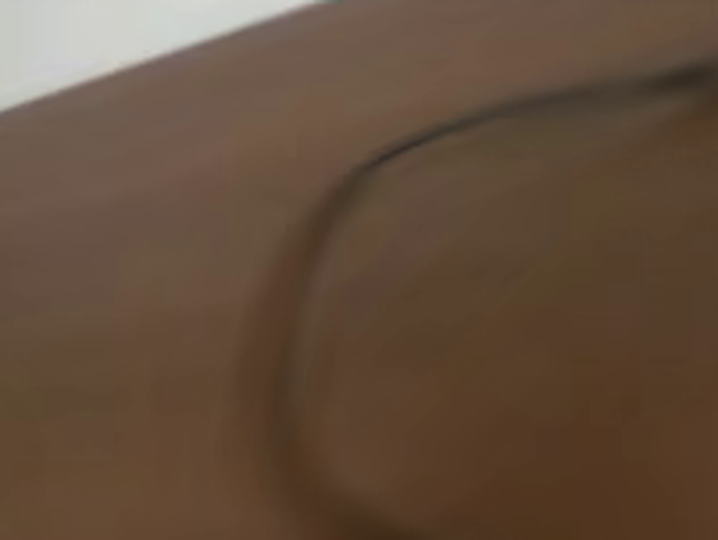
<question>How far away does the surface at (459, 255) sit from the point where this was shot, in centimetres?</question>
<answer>41.6 cm</answer>
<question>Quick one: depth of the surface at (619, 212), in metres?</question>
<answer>0.401 m</answer>
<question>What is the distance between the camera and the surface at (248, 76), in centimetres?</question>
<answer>60.3 cm</answer>
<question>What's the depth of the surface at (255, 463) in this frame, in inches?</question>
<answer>14.7 in</answer>
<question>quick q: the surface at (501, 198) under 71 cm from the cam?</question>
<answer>yes</answer>
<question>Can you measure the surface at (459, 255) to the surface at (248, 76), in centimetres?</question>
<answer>22.8 cm</answer>
